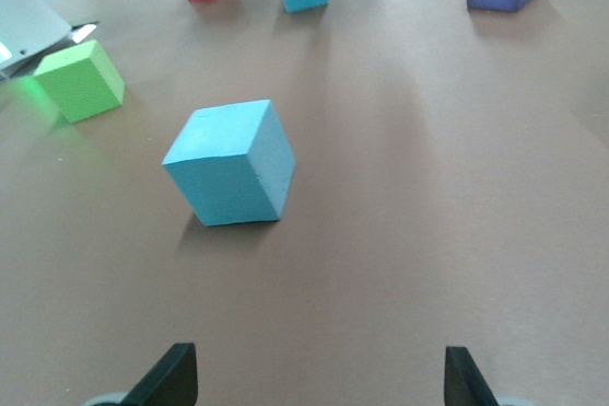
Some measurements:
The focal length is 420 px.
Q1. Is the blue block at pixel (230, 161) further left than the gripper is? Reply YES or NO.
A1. YES.

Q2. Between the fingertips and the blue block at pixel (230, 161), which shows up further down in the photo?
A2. The fingertips.

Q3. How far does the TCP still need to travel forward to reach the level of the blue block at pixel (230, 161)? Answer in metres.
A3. 0.103 metres.

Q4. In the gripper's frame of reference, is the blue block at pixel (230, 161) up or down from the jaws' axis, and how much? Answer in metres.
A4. 0.072 metres up.

